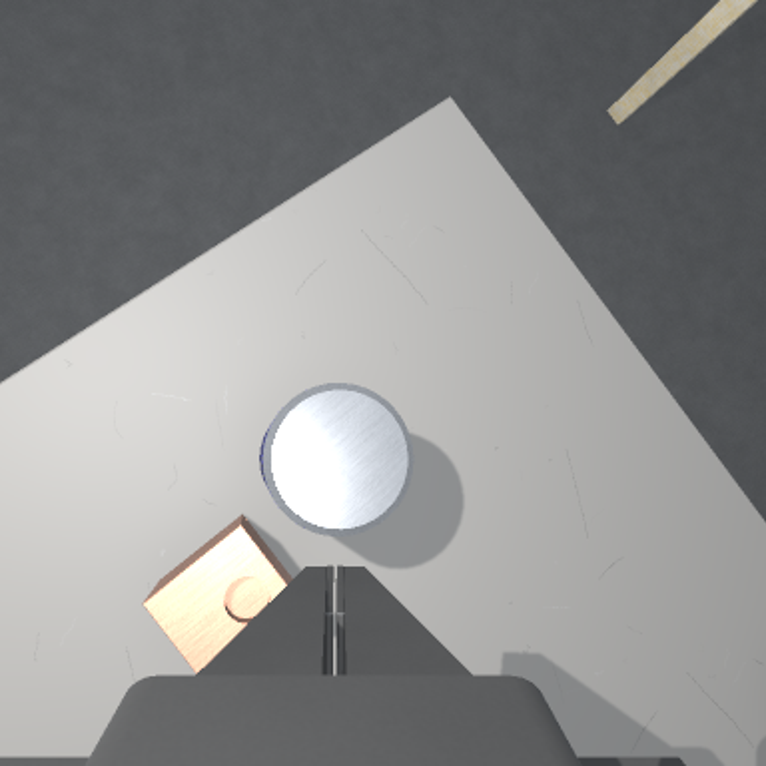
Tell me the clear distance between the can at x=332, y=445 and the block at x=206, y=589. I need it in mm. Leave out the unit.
22
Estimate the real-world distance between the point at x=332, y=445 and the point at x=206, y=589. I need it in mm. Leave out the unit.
108
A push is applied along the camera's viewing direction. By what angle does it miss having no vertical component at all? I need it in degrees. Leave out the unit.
75
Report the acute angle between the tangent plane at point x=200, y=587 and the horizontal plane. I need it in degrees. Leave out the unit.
0
